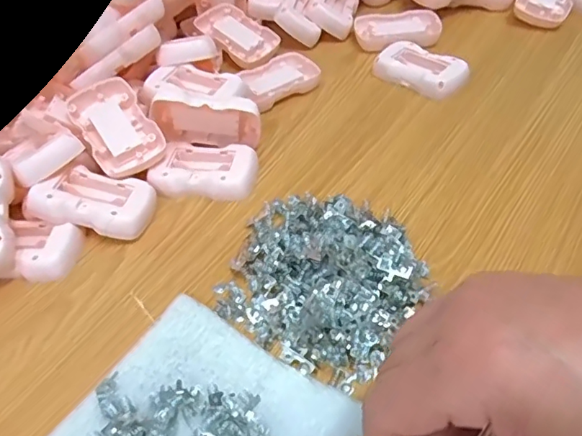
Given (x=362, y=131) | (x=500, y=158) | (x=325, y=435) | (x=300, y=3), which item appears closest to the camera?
(x=325, y=435)

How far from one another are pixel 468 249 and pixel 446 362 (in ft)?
0.659

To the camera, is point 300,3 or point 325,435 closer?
point 325,435

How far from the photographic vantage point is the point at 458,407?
0.168m

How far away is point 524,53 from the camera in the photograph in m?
0.536

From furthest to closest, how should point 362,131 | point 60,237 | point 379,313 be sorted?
point 362,131
point 60,237
point 379,313

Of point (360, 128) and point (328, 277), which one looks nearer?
point (328, 277)

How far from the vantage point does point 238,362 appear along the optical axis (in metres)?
0.300

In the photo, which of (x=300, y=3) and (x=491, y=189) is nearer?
(x=491, y=189)

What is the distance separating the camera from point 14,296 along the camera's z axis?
36.1 cm

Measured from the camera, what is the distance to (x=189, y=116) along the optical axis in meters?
0.419

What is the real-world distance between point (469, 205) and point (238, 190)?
0.178 meters

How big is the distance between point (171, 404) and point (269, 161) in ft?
0.730

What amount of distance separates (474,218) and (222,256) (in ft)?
0.610

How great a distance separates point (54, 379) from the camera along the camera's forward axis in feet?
1.042

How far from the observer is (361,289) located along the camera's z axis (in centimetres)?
31.6

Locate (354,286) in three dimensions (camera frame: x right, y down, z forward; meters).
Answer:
(0.039, 0.042, 0.317)

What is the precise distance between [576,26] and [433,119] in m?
0.238

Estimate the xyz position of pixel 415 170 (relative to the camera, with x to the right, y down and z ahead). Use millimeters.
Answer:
(103, -40, 426)

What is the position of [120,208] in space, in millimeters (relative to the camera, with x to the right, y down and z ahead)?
(-125, -7, 378)

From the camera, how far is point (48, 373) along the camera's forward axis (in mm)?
320

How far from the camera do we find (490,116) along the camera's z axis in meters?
0.464

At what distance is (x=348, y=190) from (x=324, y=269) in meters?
0.109
